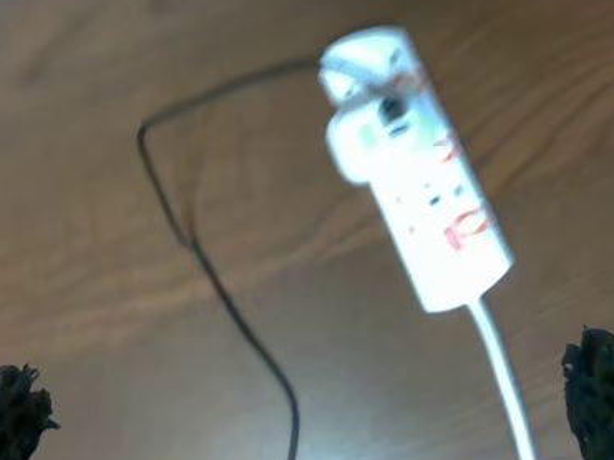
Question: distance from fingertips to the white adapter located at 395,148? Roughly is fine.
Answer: That's about 275 mm.

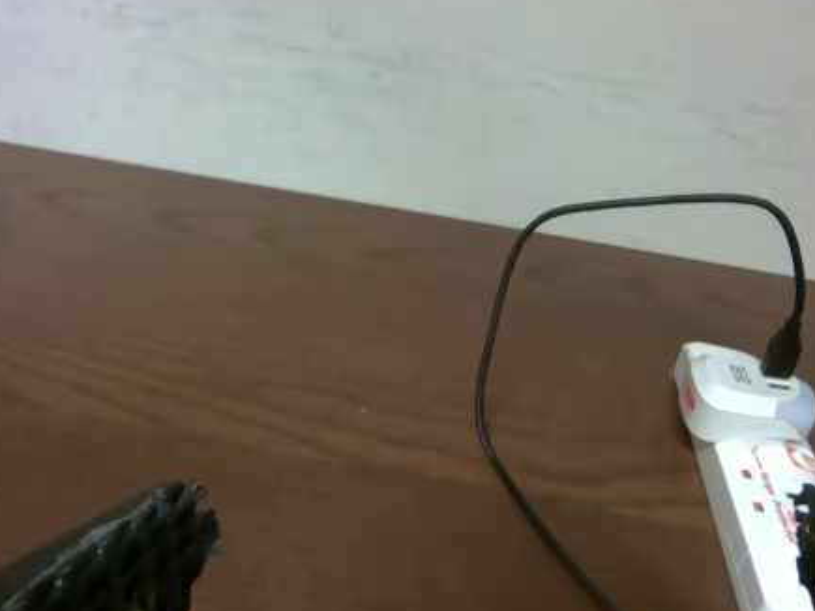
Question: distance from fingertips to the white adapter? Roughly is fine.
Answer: That's about 272 mm.

